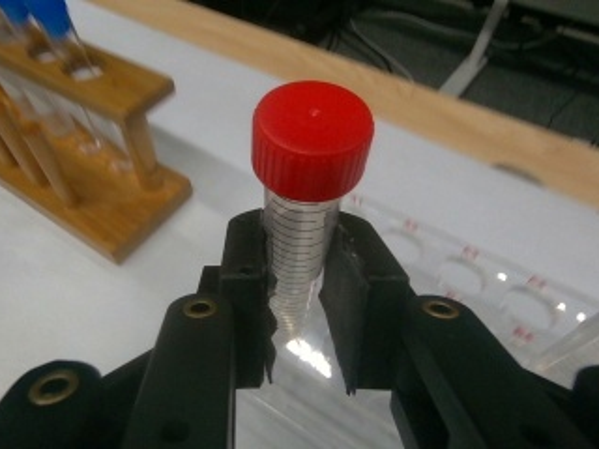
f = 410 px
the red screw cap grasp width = 18mm
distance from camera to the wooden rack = 244mm
